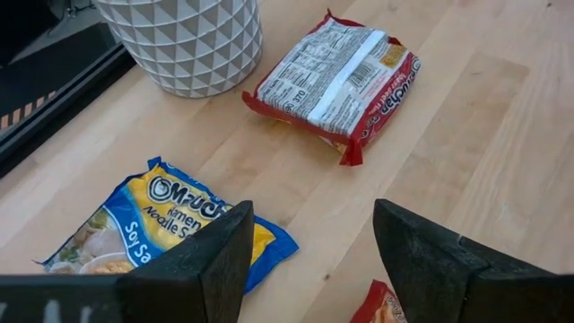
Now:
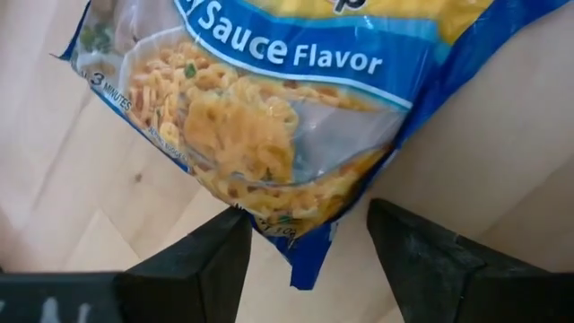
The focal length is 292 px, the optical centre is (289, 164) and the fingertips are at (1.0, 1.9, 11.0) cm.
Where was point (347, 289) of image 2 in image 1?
out of view
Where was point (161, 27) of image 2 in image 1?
[112, 251]
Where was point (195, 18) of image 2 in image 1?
[133, 250]
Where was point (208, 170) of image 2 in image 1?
out of view
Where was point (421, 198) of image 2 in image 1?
out of view
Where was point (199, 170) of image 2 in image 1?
out of view
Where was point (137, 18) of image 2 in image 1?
[97, 245]
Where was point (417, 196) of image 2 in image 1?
out of view
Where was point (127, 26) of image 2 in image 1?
[90, 249]
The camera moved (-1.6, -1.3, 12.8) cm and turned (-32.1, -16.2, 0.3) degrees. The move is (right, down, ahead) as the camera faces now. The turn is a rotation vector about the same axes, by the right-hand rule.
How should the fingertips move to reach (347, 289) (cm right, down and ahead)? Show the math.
In image 1: out of view, so can't triangulate
Estimated depth ≈ 11.1 cm
Right of the camera = (x − centre x) × depth / focal length = (347 − 289) × 11.1 / 292 = 2.2 cm
Down from the camera = (y − centre y) × depth / focal length = (289 − 164) × 11.1 / 292 = 4.8 cm
Offset = (right, down, depth) − fingertips = (2.2, 4.8, 11.1) − (1.0, 1.9, 11.0) = (1.2, 2.9, 0.1) cm
Would the fingertips close on that exact spot? no
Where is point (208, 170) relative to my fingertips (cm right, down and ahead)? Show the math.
In image 1: out of view, so can't triangulate
Estimated depth ≈ 9.0 cm
Right of the camera = (x − centre x) × depth / focal length = (208 − 289) × 9.0 / 292 = -2.5 cm
Down from the camera = (y − centre y) × depth / focal length = (170 − 164) × 9.0 / 292 = 0.2 cm
Offset = (right, down, depth) − fingertips = (-2.5, 0.2, 9.0) − (1.0, 1.9, 11.0) = (-3.5, -1.7, -2.0) cm
Would the fingertips close on that exact spot? no
